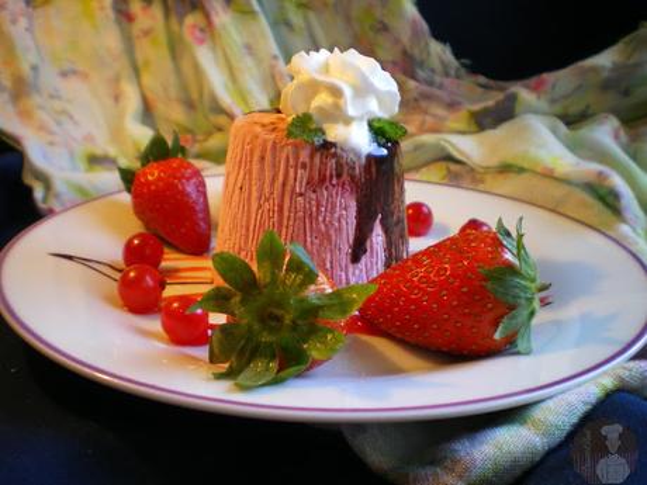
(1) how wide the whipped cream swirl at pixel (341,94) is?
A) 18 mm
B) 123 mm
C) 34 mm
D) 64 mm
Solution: C
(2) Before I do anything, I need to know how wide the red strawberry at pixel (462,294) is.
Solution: 32 mm
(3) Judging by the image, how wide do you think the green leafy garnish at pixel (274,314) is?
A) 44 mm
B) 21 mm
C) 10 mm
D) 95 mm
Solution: A
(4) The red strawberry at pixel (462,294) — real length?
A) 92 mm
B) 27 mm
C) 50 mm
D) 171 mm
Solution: C
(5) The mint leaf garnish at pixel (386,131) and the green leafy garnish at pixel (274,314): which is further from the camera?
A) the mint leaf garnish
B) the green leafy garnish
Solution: A
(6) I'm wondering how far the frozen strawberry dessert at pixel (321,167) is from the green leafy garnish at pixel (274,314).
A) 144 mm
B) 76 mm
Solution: B
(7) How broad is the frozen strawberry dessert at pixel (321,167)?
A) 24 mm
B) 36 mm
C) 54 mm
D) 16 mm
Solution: C
